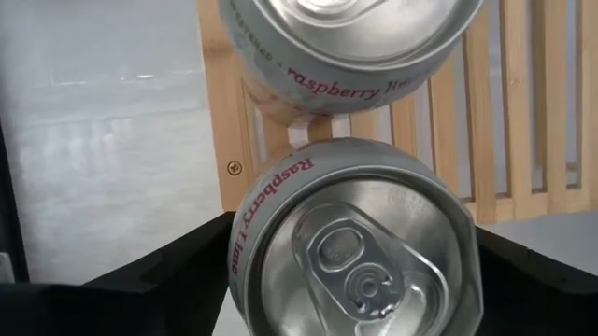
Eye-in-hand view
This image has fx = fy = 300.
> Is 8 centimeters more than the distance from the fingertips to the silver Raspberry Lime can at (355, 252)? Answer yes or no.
Yes
